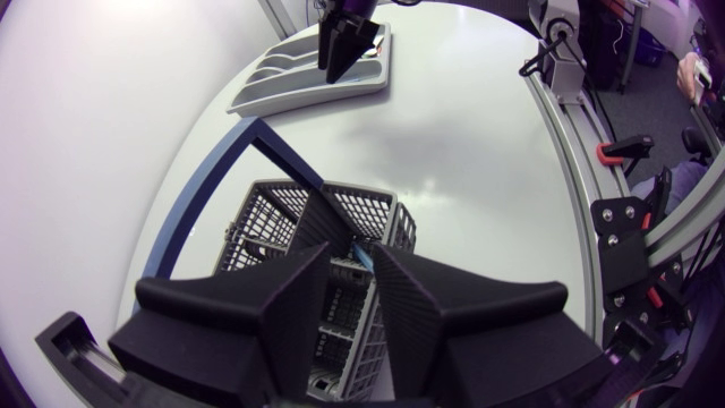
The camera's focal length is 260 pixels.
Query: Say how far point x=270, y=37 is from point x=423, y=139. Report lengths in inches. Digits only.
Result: 43
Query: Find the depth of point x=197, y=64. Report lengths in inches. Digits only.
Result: 28
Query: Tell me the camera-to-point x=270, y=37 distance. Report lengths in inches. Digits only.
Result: 42
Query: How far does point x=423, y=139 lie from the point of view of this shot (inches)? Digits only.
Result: 14
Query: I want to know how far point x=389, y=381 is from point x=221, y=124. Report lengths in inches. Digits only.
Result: 26
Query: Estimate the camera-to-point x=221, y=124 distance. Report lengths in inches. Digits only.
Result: 24
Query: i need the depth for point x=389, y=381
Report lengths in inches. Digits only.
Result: 8
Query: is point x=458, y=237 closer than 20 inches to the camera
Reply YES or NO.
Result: YES
